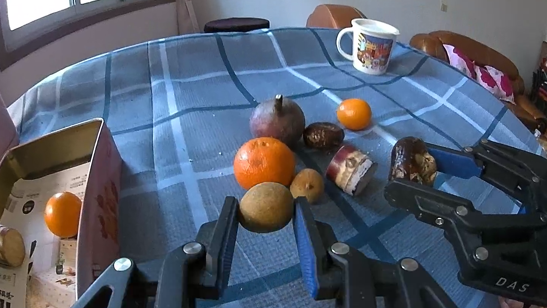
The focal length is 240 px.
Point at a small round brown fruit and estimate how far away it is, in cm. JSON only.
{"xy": [267, 214], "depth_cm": 10.6}
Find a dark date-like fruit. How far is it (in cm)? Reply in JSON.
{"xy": [323, 135], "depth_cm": 21.0}
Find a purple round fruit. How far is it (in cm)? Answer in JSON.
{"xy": [277, 120], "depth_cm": 19.9}
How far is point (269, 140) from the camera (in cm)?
18.0
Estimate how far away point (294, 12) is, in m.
2.218
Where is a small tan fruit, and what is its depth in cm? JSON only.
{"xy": [308, 185], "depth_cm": 16.1}
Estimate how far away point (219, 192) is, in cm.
17.8
